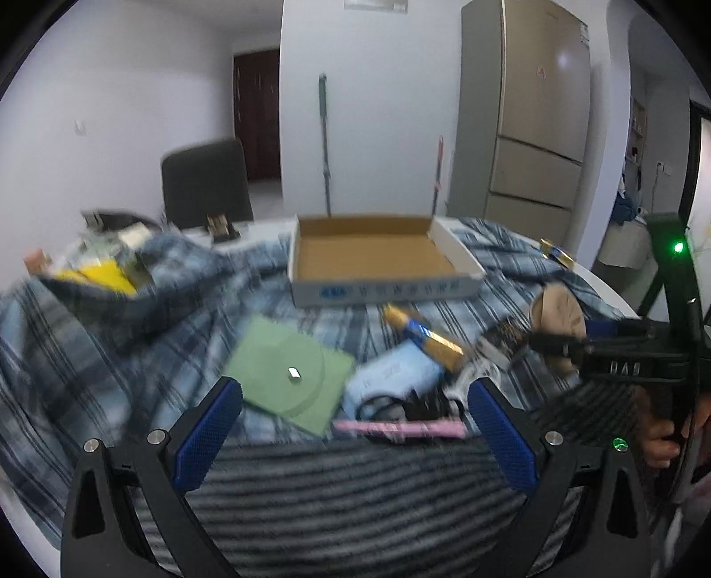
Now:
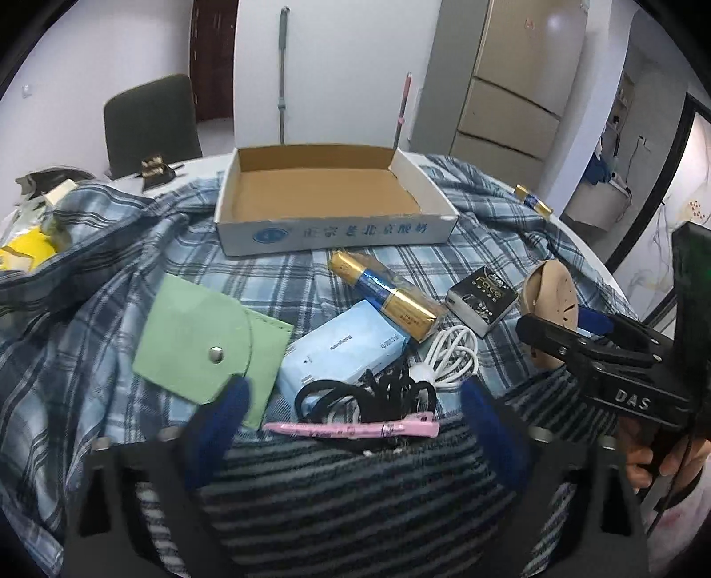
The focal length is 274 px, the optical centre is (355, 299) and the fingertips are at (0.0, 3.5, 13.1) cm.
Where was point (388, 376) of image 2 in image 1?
[427, 393]
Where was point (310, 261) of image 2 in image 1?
[365, 312]
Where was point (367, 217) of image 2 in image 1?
[410, 278]
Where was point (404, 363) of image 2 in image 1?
[439, 385]
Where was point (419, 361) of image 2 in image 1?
[452, 388]
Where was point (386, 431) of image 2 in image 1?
[425, 431]
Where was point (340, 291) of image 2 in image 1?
[389, 335]
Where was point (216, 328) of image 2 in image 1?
[297, 358]
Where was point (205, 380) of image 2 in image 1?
[286, 397]
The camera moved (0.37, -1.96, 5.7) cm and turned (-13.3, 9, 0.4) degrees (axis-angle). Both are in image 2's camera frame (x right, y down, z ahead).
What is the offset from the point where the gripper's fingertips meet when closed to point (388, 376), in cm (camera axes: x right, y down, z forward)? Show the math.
Match in image 1: (427, 393)
Lens distortion: too large to triangulate
Depth ≈ 14.1 cm
Right of the camera ≈ 1.8 cm
Down from the camera ≈ 4.1 cm
Offset = (right, down, depth) - fingertips = (1.8, 4.1, 14.1) - (0.0, 3.5, 13.1) = (1.8, 0.6, 1.0) cm
Between the fingers? maybe
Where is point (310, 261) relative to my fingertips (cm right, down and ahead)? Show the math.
Match in image 1: (365, 312)
Lens distortion: too large to triangulate
Depth ≈ 24.5 cm
Right of the camera = (x - centre x) × depth / focal length = (310 - 355) × 24.5 / 274 = -4.0 cm
Down from the camera = (y - centre y) × depth / focal length = (261 - 299) × 24.5 / 274 = -3.4 cm
Offset = (right, down, depth) - fingertips = (-4.0, -3.4, 24.5) - (0.0, 3.5, 13.1) = (-4.0, -6.9, 11.4) cm
Between the fingers? no
